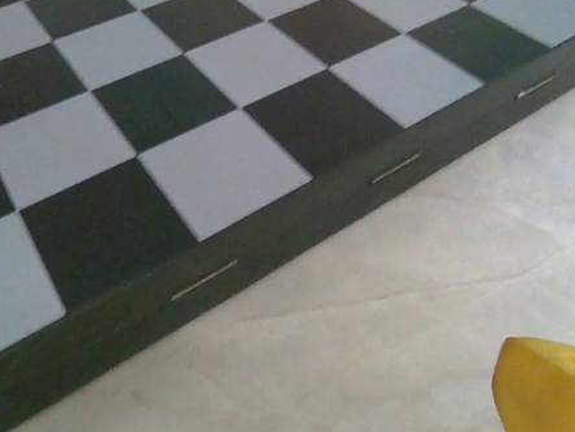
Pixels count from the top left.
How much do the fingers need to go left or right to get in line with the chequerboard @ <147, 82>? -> Just about 1.2 inches left.
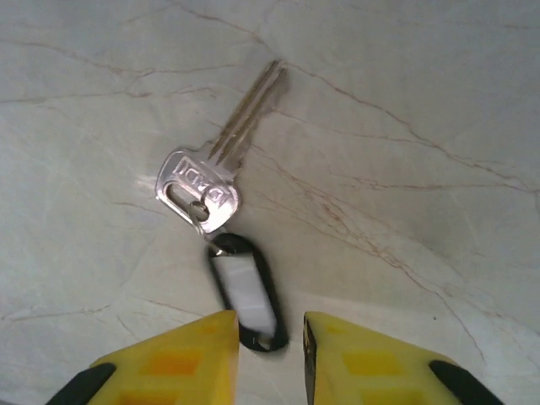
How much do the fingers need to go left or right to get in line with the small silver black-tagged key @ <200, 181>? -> Just about 0.8 inches left.
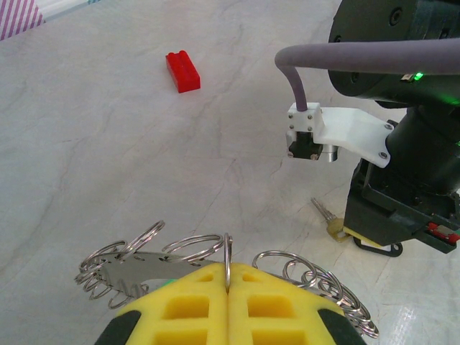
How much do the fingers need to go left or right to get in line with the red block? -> Just about 2.3 inches left.
